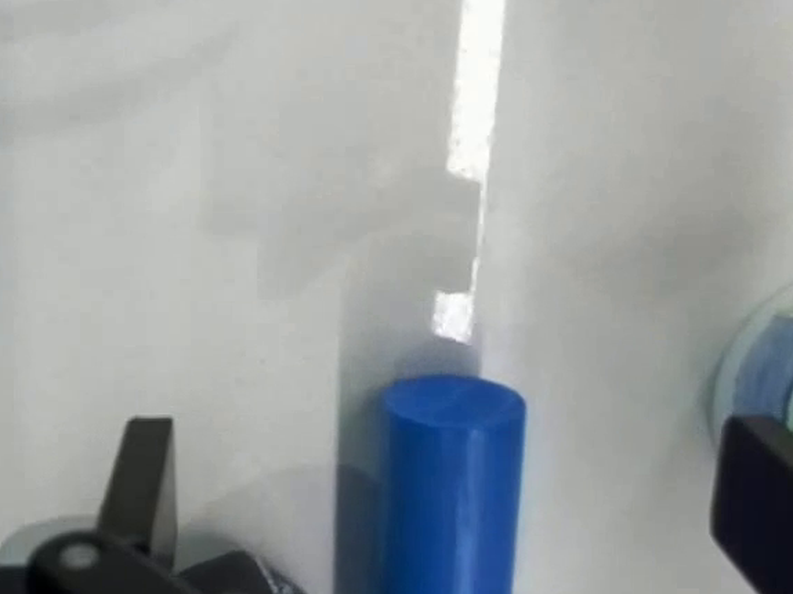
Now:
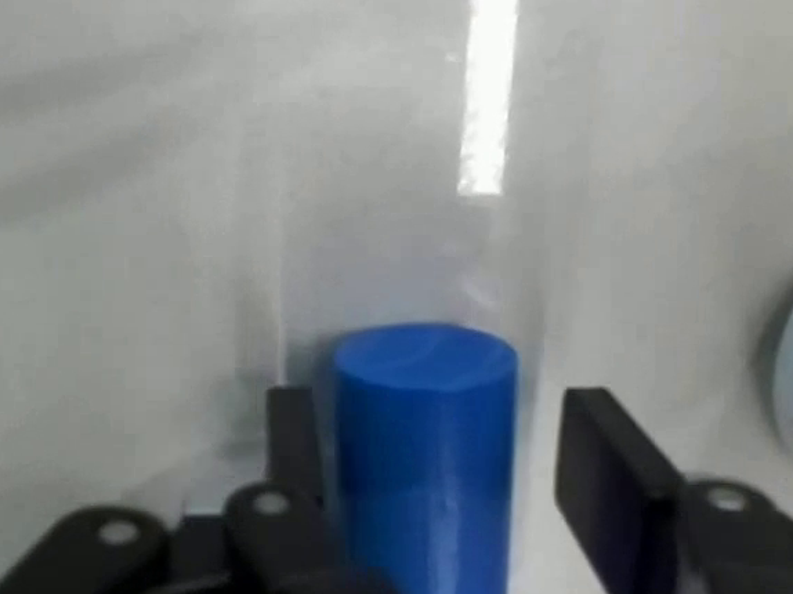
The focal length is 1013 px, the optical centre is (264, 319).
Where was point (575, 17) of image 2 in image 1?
[571, 133]
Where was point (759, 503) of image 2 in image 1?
on the gripper
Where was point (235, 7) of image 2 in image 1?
[312, 123]
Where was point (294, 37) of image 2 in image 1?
[356, 146]
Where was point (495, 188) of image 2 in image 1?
[506, 262]
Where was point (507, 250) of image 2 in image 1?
[514, 311]
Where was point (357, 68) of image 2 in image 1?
[403, 169]
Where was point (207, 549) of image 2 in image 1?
on the gripper
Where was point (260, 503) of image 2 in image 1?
on the gripper
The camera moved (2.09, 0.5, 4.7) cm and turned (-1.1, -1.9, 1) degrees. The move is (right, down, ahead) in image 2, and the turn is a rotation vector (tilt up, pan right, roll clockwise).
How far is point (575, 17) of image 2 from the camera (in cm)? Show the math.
Same point in image 1: (571, 133)
Lens distortion: small
Corrected for the turn = (571, 133) rotated by (1.1, 1.9, -1) degrees = (606, 105)
Disparity in y = 105 − 17 = 88 px
Pixels from centre = 105 − 319 = -214 px
Depth = (focal length × move down − pixels from centre × move ahead) ÷ disparity = (1013 × 0.5 − (-214) × 4.7) ÷ 88 = (506.5 − (-1005.8)) ÷ 88 = 1512.3 ÷ 88 = 17.2 cm
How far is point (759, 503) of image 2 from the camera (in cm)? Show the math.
Same point in image 1: it moves with the camera, so can't triangulate
Depth by eye ≈ 12.4 cm
